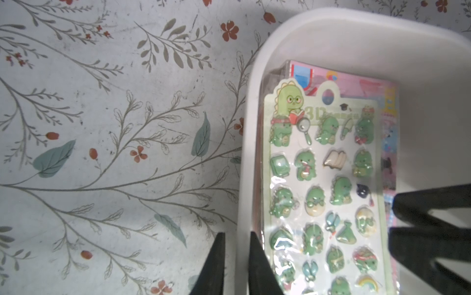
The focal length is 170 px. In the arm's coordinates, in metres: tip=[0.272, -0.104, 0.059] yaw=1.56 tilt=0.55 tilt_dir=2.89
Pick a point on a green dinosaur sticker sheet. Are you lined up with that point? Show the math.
Green dinosaur sticker sheet: pixel (326, 234)
Where the gripper would land: (235, 240)
Offset right in the image ≈ 0.064 m
Offset up in the image ≈ -0.004 m
Image right, in the arm's axes = (cos(yaw), sin(yaw)) = (cos(1.56), sin(1.56)) = (0.011, 1.000)
Image up, in the arm's axes = (-sin(yaw), cos(yaw)) = (-1.000, 0.011)
Move = offset right × image right + offset up × image up = 0.064 × (0.011, 1.000) + (-0.004) × (-1.000, 0.011) = (0.005, 0.064) m
Target = tip + move = (0.272, -0.104) + (0.005, 0.064) = (0.277, -0.040) m
Length of the move = √(0.005² + 0.064²) = 0.064 m
Lined up (within 0.02 m)? 0.064 ≥ 0.02, so no
